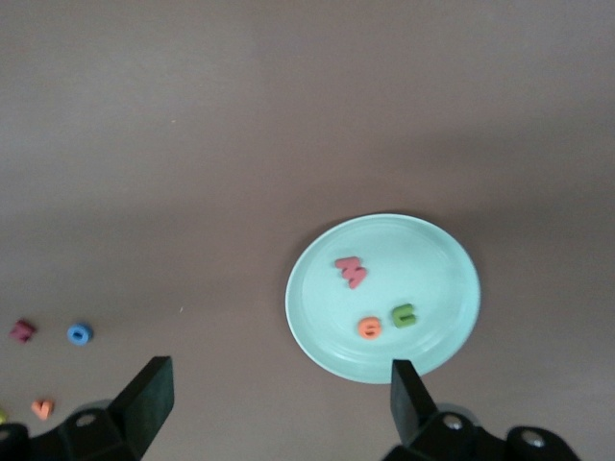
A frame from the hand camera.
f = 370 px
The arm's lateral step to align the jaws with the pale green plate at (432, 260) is 5.5 in right.
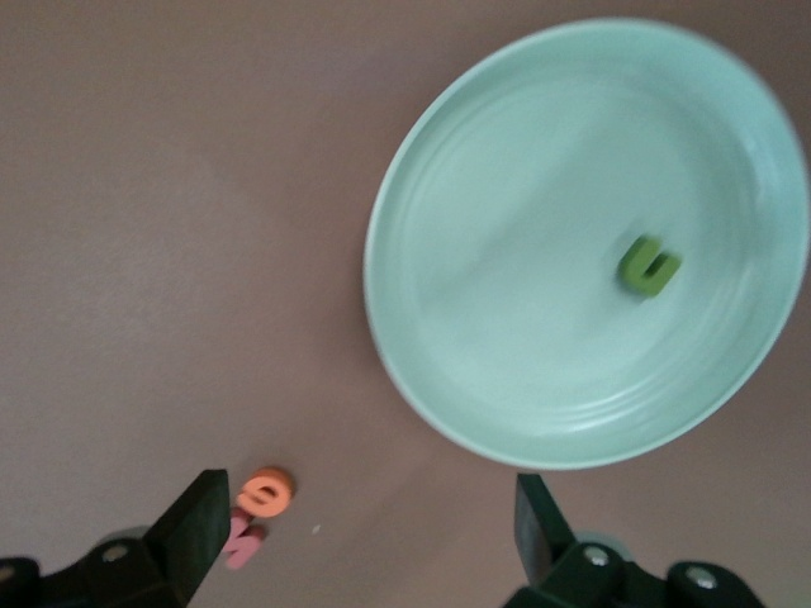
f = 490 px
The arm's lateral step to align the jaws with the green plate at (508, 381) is 2.5 in right.
